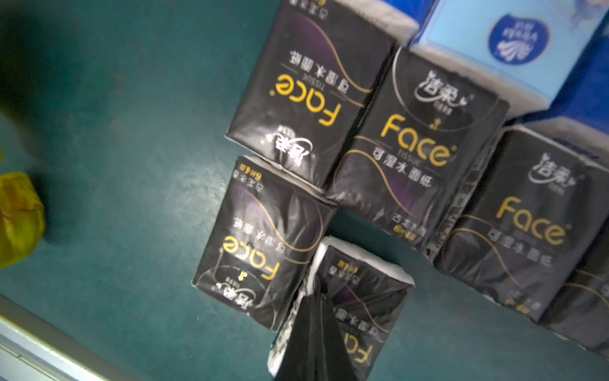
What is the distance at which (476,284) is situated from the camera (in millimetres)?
89

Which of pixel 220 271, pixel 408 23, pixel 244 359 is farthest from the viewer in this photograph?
pixel 244 359

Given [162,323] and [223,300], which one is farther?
[162,323]

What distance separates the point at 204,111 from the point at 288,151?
5.6cm

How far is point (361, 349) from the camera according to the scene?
0.301 ft

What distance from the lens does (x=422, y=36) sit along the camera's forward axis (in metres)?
0.08

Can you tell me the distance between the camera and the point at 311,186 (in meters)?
0.09

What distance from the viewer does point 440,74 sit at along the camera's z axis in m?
0.08

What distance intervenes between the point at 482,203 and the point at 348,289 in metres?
0.06

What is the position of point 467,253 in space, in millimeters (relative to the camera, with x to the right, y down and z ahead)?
(66, 24, 88)

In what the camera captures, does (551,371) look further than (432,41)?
Yes

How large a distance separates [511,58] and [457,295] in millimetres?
102

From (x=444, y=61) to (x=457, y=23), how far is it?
0.45 inches

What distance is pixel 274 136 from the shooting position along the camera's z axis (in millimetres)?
88

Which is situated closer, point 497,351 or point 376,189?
point 376,189

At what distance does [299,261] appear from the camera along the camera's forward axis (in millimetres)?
95

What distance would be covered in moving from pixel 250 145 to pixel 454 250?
3.64 inches

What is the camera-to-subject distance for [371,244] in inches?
4.53

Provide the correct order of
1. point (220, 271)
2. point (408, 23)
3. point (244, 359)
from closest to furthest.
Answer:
point (408, 23) → point (220, 271) → point (244, 359)

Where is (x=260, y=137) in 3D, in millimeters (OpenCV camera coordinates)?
(-18, -20, 89)

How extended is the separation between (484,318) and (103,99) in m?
0.23

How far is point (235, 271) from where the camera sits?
0.10 meters

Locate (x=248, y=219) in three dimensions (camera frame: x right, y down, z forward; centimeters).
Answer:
(-2.4, 1.2, 9.4)
